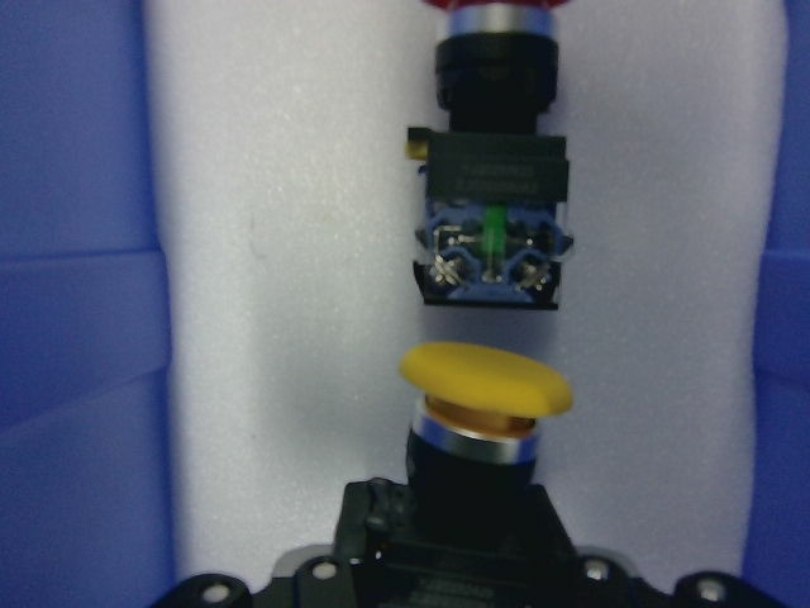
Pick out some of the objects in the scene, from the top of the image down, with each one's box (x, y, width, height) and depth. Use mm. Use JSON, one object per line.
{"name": "white foam sheet", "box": [148, 0, 638, 589], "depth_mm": 166}
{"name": "blue plastic bin", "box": [0, 0, 172, 608], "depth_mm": 135}

